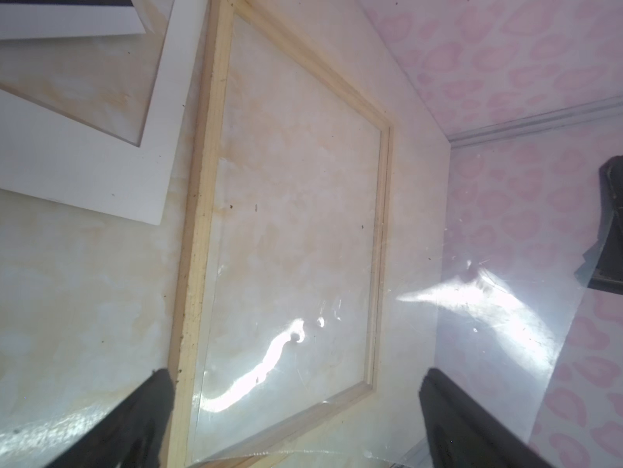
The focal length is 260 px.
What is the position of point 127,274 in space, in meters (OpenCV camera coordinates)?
(-0.137, 0.028, 0.185)

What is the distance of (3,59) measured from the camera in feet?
0.45

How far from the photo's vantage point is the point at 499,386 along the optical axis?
0.65 meters

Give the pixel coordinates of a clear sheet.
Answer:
(497, 316)

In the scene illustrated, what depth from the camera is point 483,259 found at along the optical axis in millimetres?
712

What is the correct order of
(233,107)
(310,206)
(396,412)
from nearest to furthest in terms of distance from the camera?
(233,107) → (310,206) → (396,412)

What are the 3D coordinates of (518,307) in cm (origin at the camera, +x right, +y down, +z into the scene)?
(48.4, 16.0, 64.8)

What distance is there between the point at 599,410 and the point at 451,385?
750 mm

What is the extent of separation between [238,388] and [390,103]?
48.1cm

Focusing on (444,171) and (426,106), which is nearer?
(426,106)

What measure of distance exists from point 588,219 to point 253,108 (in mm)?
741

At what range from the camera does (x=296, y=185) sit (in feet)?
1.03

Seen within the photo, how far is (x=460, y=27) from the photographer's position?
469 millimetres

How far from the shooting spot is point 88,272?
168 mm

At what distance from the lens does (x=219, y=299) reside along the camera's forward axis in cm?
23.9

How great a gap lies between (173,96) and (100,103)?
52mm

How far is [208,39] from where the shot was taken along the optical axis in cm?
22.9

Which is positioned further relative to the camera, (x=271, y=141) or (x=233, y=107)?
(x=271, y=141)
